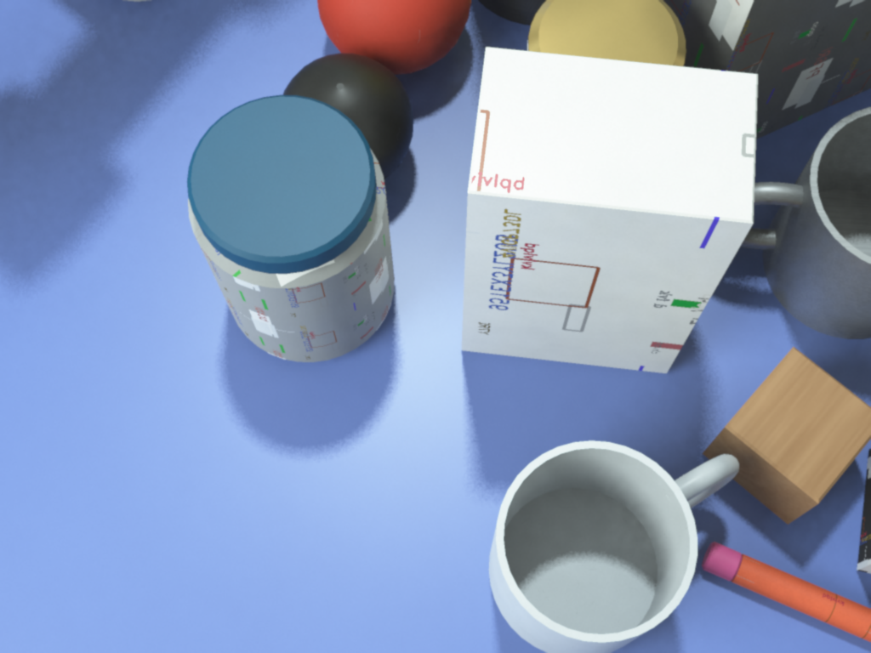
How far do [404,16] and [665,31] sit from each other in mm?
137

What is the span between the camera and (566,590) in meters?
0.529

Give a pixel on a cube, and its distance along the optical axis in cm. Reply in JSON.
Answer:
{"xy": [794, 436], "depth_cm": 50.6}

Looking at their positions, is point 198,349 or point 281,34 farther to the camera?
point 281,34

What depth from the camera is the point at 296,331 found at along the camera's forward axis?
0.524 meters

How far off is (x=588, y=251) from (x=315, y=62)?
19.1 cm

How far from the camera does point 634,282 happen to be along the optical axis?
1.539ft

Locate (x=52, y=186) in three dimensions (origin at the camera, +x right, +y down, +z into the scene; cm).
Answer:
(-19.7, -7.2, 60.5)

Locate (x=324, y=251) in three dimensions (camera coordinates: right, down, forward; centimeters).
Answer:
(-4.3, -3.0, 46.2)

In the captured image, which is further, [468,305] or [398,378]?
[398,378]

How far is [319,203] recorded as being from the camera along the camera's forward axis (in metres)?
0.467

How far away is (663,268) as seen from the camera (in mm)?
453

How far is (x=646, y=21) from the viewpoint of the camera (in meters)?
0.494

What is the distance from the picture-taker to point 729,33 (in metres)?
0.499

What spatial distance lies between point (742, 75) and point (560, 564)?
23.2cm

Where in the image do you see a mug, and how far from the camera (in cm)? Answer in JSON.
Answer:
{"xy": [810, 242], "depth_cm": 52.4}

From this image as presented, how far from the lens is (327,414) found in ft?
1.846

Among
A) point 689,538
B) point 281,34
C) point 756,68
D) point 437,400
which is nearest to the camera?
point 689,538

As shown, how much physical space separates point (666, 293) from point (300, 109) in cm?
16.7
